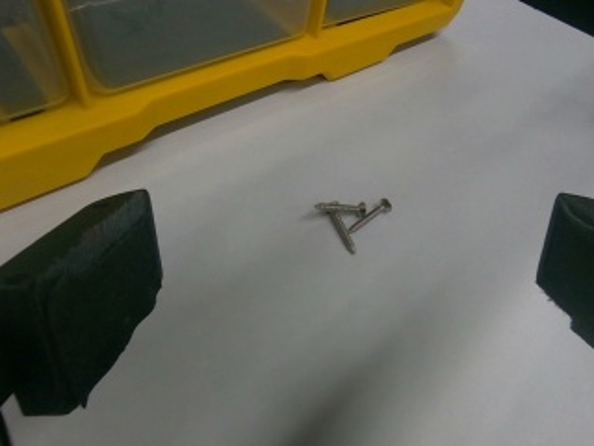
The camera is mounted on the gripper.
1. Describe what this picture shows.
A few small silver screws lie in a pile on a white surface, with a yellow case with clear panels behind them and dark gripper fingers at either side.
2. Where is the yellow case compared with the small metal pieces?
The yellow case is behind the small metal pieces, towards the top left of the picture.
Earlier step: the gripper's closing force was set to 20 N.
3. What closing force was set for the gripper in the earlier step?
The closing force was set to 20 N.
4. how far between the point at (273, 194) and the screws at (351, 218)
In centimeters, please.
3.6
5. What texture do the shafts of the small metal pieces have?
Ridged, with screw threads
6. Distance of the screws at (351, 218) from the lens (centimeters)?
17.8
